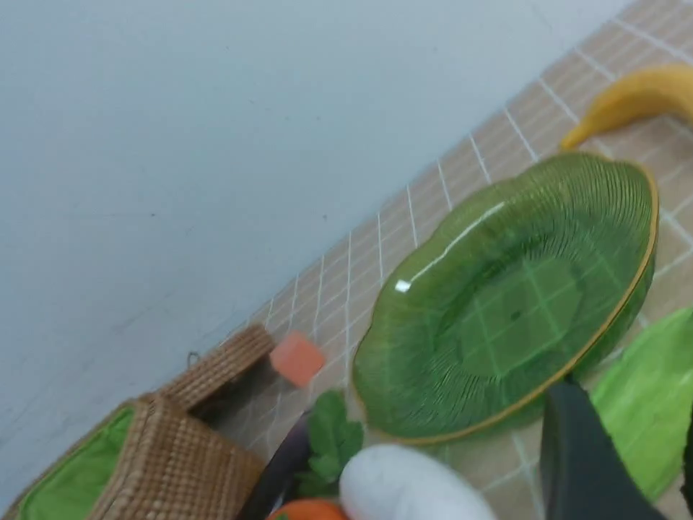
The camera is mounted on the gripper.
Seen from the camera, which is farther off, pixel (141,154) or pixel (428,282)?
Pixel (141,154).
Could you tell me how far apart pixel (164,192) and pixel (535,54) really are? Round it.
About 0.46 m.
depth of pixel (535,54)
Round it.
Approximately 0.74 m.
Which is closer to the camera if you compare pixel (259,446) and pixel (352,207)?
Pixel (259,446) is nearer the lens.
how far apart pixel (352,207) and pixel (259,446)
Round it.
Straight line: 0.34 m.
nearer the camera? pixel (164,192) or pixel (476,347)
Pixel (476,347) is nearer.
